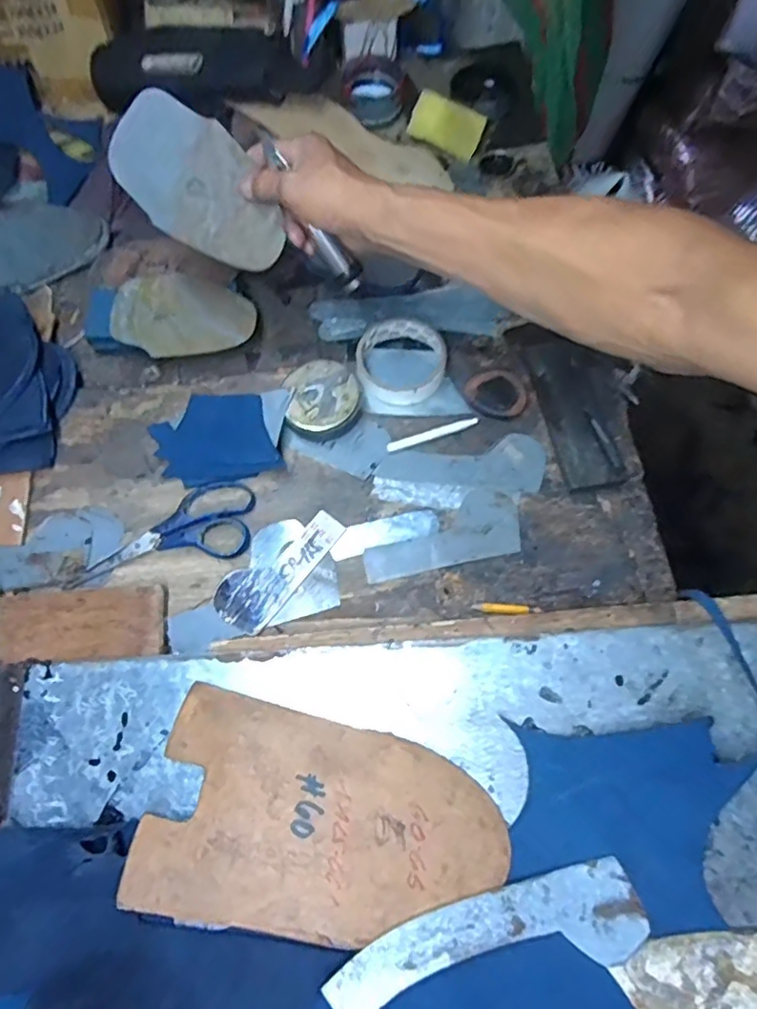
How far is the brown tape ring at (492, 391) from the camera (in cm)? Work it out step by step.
Edges: (463, 394), (528, 394)
Real span across the view ≈ 6.2 cm
Span in pixels = 528 - 463 = 65 px
Focal length ≈ 610 px
Distance from the camera = focal length * real span / span in pixels = 610 * 6.2 / 65 = 58.2 cm
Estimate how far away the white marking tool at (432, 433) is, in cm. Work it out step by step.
Edges: (386, 449), (479, 420)
Real span across the view ≈ 9.1 cm
Span in pixels = sqrt((479 - 386)^2 + (449 - 420)^2) = 97 px
Distance from the camera = focal length * real span / span in pixels = 610 * 9.1 / 97 = 57.2 cm
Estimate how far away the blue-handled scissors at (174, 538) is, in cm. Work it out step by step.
Edges: (74, 579), (248, 548)
Real span across the view ≈ 16.0 cm
Span in pixels = sqrt((248 - 74)^2 + (579 - 548)^2) = 177 px
Distance from the camera = focal length * real span / span in pixels = 610 * 16.0 / 177 = 55.1 cm
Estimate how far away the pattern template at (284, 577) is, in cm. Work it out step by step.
Edges: (323, 511), (228, 623)
Real span across the view ≈ 12.9 cm
Span in pixels = sqrt((323 - 228)^2 + (623 - 511)^2) = 147 px
Distance from the camera = focal length * real span / span in pixels = 610 * 12.9 / 147 = 53.5 cm
